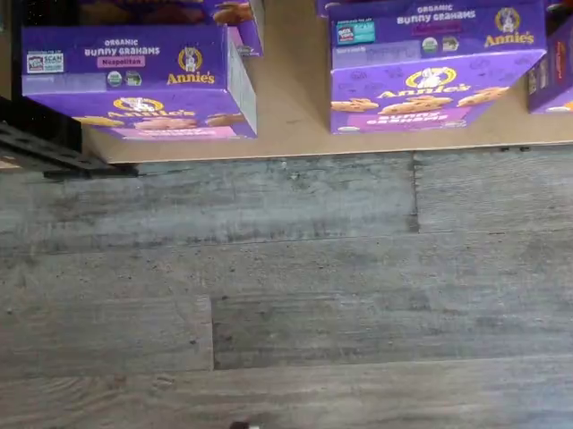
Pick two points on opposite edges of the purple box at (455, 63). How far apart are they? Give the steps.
Physical size: about 13.6 cm
Opposite edges: (331, 68), (535, 61)
Size in the image = sqrt((535 - 331)^2 + (68 - 61)^2) = 204 px
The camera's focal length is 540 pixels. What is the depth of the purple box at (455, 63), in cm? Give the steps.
Depth = focal length * physical size / size in the image = 540 * 13.6 / 204 = 36.0 cm
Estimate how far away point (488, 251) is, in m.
0.603
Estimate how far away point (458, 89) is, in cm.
41.0
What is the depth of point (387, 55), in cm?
35.1
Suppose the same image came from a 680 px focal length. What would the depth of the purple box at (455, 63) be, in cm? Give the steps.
Depth = focal length * physical size / size in the image = 680 * 13.6 / 204 = 45.3 cm
